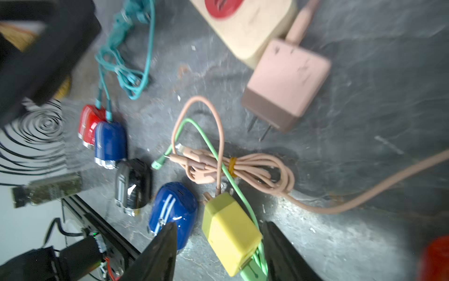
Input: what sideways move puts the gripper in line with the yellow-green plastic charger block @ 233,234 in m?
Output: 0.009 right
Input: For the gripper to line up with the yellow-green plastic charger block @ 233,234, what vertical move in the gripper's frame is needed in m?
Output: 0.021 down
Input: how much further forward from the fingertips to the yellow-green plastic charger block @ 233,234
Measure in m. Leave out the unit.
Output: 0.011
